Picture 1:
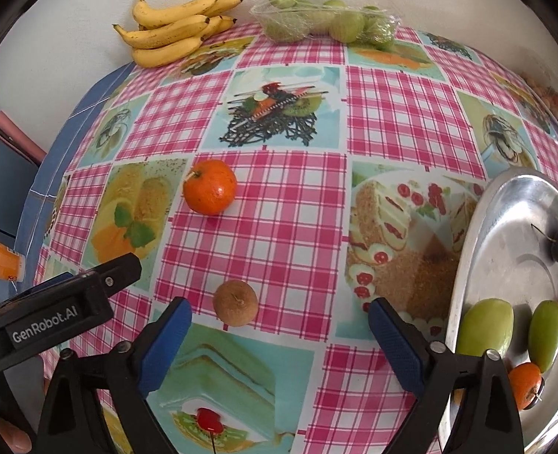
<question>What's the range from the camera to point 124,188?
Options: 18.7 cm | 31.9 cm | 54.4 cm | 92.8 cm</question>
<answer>18.7 cm</answer>
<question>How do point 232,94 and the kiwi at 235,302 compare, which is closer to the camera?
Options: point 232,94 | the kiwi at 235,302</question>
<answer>the kiwi at 235,302</answer>
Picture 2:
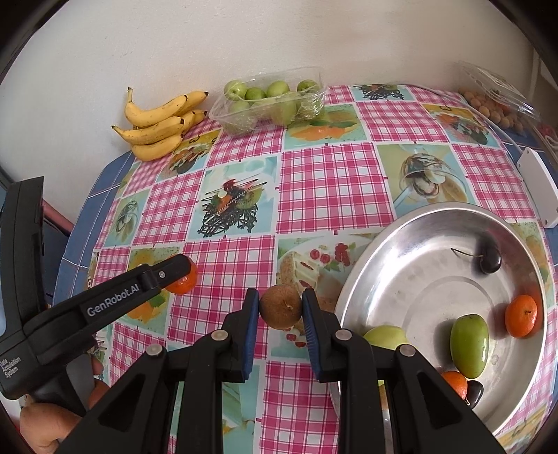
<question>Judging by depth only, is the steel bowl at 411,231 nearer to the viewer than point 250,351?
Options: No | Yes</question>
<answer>No</answer>
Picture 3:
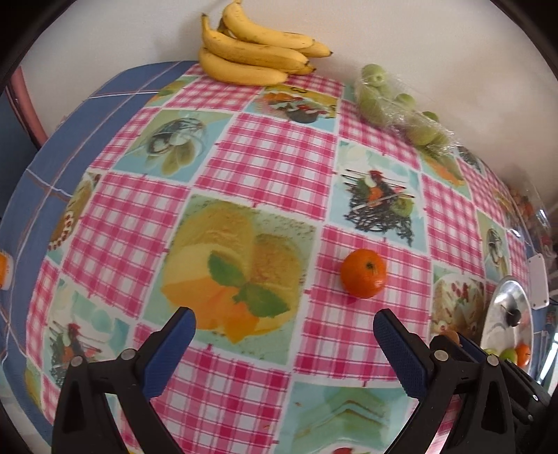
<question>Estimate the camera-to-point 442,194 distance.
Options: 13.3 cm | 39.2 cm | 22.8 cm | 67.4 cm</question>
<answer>22.8 cm</answer>
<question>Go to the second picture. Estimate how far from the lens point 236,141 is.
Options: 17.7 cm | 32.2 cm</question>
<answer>32.2 cm</answer>
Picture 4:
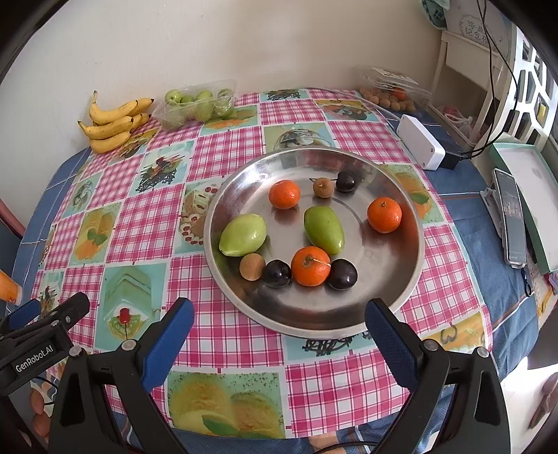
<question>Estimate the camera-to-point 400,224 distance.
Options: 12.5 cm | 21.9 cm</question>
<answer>21.9 cm</answer>
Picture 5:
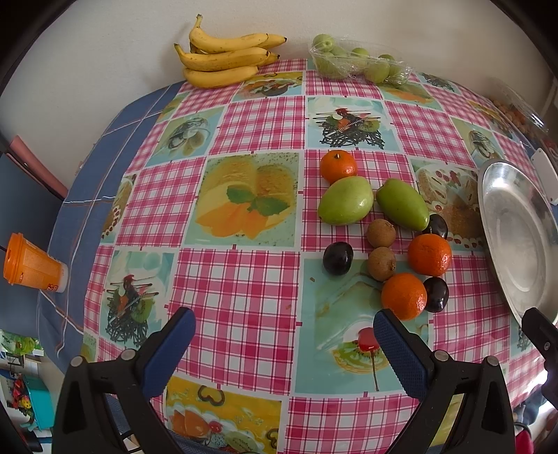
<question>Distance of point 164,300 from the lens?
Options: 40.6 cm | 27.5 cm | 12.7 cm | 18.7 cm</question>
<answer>18.7 cm</answer>
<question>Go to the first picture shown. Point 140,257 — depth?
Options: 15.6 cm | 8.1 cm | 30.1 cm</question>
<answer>15.6 cm</answer>
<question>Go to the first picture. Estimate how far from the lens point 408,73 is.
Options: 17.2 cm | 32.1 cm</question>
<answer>17.2 cm</answer>
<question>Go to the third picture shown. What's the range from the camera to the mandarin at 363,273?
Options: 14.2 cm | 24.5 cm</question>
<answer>14.2 cm</answer>
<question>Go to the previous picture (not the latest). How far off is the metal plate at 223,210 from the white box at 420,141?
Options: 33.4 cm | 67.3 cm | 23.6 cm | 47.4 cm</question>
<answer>33.4 cm</answer>
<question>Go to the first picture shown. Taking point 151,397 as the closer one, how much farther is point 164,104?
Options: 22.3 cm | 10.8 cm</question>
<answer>10.8 cm</answer>
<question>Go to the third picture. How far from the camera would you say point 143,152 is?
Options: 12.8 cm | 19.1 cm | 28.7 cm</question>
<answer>19.1 cm</answer>
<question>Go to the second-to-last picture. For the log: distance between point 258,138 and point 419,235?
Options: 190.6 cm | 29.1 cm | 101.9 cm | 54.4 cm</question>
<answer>29.1 cm</answer>
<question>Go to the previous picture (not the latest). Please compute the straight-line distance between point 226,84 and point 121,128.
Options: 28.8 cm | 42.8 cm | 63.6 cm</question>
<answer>28.8 cm</answer>
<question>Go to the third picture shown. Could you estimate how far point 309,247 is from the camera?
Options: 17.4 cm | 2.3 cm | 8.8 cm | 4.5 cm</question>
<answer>17.4 cm</answer>
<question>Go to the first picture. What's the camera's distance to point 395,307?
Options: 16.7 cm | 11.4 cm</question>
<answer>11.4 cm</answer>
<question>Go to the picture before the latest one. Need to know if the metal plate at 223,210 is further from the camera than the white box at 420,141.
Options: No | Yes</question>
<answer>No</answer>
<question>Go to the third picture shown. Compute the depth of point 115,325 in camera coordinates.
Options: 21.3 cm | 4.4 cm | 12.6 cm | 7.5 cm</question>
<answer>12.6 cm</answer>
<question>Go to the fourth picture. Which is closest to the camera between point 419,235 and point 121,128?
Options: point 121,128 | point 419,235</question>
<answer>point 419,235</answer>
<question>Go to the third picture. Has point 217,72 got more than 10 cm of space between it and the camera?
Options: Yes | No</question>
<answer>Yes</answer>
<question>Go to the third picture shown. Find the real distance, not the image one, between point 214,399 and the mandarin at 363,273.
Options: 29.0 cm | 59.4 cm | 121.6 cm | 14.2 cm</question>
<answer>14.2 cm</answer>
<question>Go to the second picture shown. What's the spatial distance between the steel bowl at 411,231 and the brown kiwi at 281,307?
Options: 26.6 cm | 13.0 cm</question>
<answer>13.0 cm</answer>
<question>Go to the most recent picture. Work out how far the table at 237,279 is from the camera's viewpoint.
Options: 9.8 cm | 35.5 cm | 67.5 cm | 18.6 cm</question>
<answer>18.6 cm</answer>
